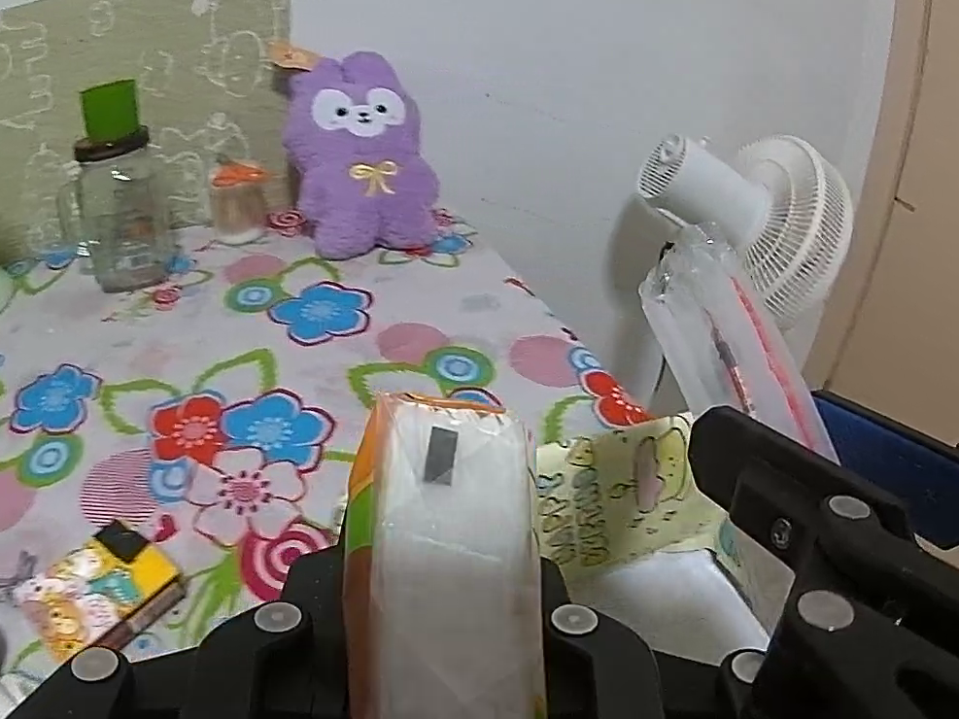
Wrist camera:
In real life, the bigger of the yellow card box located at <117, 584> and the purple plush rabbit located at <354, 132> is the purple plush rabbit.
The horizontal direction the yellow card box located at <117, 584> must move in the image to reach the purple plush rabbit located at <354, 132> is right.
Toward the purple plush rabbit located at <354, 132>, the yellow card box located at <117, 584> must move in the image in this vertical direction: up.
toward the yellow card box located at <117, 584>, the camera-relative depth direction for the purple plush rabbit located at <354, 132>: closer
